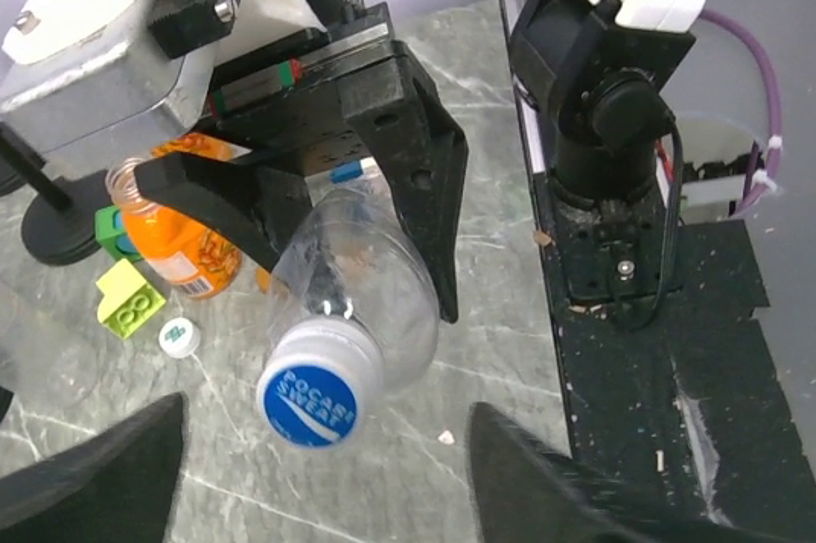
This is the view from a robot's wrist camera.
Q: Which direction should a lid resting on the yellow-green block near <128, 303> be shifted in the image to cover the cap near <320, 382> instead, left or right?
A: right
Q: Would the yellow-green block near <128, 303> lead if the cap near <320, 382> and the yellow-green block near <128, 303> got reeled in toward the camera together?
A: no
Q: If a scanner bar swept this photo starting at its right side, which would it pass over later, the orange bottle near <186, 253> or the cap near <320, 382>?
A: the orange bottle
Q: If the orange bottle near <186, 253> were nudged away from the picture's centre line, which way would it travel, left or right?
A: left
Q: Suppose a laser rangefinder on the camera measures both. Which reflection returns later, the cap near <320, 382> or the orange bottle near <186, 253>?
A: the orange bottle
